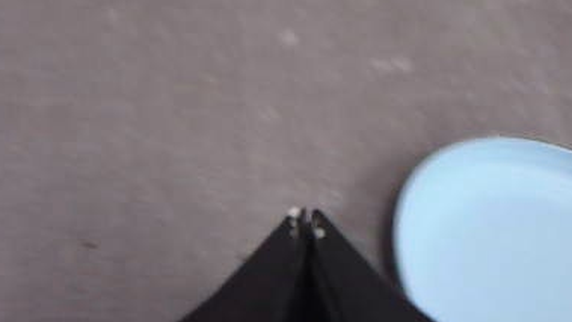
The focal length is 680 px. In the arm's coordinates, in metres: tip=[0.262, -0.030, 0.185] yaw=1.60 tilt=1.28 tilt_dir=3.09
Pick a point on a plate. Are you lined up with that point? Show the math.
Plate: at (541, 253)
Going straight down, the gripper lands: below the picture
Error right in the picture ≈ 0.178 m
Error up in the picture ≈ 0.164 m
Picture right, in the arm's axes = (cos(yaw), sin(yaw)) = (cos(1.60), sin(1.60)) = (-0.029, 1.000)
Picture up, in the arm's axes = (-sin(yaw), cos(yaw)) = (-1.000, -0.029)
Move = error right * picture right + error up * picture up = 0.178 * (-0.029, 1.000) + 0.164 * (-1.000, -0.029) = (-0.169, 0.173) m
New position = tip + move = (0.262, -0.030) + (-0.169, 0.173) = (0.093, 0.143) m
Length of the move = sqrt((-0.169)^2 + 0.173^2) = 0.242 m
Lined up (within 0.02 m)? 0.242 >= 0.02, so no
